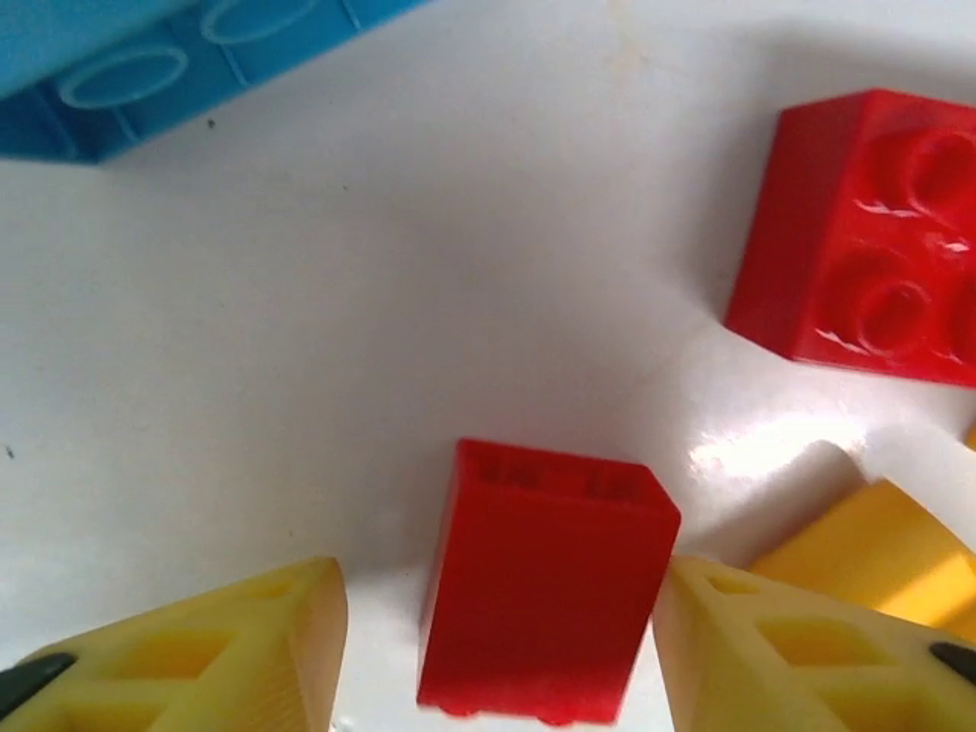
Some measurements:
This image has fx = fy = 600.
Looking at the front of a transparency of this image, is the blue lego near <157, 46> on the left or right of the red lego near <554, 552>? left
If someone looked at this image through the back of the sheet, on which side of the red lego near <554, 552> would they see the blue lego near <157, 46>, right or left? right
